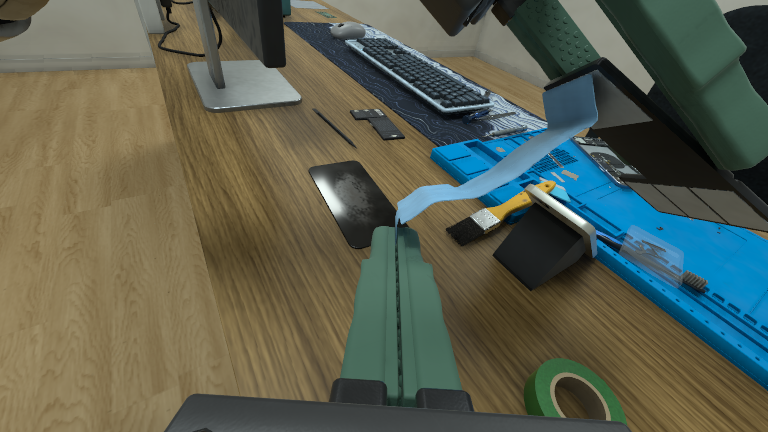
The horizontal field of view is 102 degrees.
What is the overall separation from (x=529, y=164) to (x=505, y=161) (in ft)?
0.094

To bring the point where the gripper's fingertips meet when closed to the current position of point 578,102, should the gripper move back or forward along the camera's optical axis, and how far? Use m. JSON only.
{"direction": "back", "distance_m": 0.038}

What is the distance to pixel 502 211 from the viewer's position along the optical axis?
36.9cm

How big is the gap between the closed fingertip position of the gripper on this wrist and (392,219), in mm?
192

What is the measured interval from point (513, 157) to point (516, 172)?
0.96 inches

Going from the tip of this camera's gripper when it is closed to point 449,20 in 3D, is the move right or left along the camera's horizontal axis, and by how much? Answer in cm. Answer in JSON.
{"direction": "right", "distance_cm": 2.2}

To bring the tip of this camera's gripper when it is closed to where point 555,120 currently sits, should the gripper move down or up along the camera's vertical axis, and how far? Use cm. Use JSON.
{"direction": "up", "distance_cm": 6.0}

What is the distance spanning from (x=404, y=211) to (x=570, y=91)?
89 millimetres

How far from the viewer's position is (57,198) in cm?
130.0

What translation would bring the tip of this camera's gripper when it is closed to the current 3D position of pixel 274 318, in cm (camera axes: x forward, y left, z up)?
(8.7, 9.5, -7.0)

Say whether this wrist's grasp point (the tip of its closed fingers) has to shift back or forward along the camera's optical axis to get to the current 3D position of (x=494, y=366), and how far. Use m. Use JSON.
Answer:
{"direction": "forward", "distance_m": 0.082}

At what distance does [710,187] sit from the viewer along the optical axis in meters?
0.132

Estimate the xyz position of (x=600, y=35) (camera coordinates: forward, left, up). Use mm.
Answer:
(2817, -1958, 1632)

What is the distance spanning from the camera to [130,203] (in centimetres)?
133.5

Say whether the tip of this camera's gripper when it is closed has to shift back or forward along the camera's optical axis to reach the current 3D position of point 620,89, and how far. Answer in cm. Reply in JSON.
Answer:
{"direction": "back", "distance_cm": 5.0}

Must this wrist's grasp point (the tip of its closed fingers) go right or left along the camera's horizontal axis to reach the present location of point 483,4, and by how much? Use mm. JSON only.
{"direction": "right", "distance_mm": 38}

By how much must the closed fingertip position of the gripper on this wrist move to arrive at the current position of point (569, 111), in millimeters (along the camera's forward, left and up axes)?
(-30, -76, 60)

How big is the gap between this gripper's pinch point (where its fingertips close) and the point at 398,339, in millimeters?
81

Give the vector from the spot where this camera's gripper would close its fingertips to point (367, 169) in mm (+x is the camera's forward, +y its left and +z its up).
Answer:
(265, 29, 78)

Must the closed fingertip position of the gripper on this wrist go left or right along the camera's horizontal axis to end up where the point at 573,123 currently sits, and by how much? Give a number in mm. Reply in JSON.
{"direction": "right", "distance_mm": 78}
